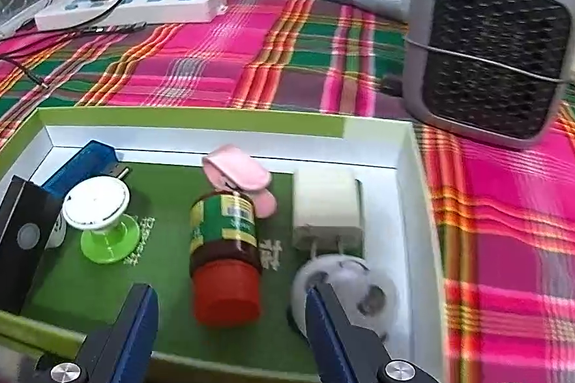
If a vertical line is drawn on the image halfway between the red cap near (225, 284) and the grey heater, is the red cap near (225, 284) to its left or right?
(A) right (B) left
-> B
To narrow the gap between the grey heater and the red cap near (225, 284) by nudging only the red cap near (225, 284), which side of the red cap near (225, 284) do you touch, left or right, in the camera's view?
(A) right (B) left
-> B
